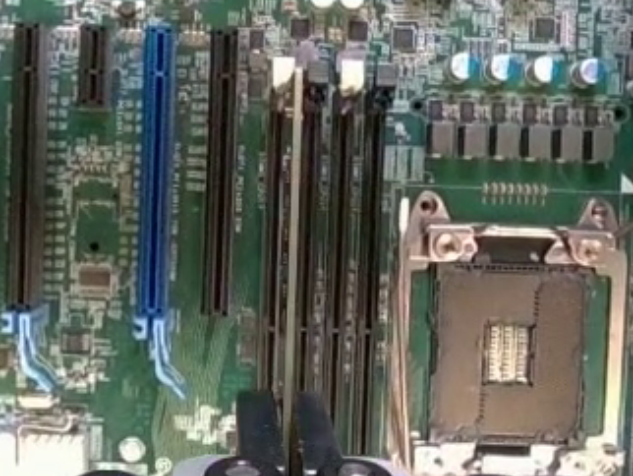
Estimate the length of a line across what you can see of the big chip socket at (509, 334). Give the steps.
Actual size ≈ 6.2 cm
Opposite edges: (436, 336), (625, 333)
Apparent size = √((625 − 436)² + (336 − 333)²) = 189 px
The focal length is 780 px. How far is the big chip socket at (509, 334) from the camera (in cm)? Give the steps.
Depth = focal length × actual size / apparent size = 780 × 6.2 / 189 = 25.6 cm
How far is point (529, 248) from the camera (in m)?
0.249
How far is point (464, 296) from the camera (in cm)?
24.8
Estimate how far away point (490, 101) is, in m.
0.248
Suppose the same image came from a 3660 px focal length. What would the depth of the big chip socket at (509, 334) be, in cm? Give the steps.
Depth = focal length × actual size / apparent size = 3660 × 6.2 / 189 = 120.1 cm
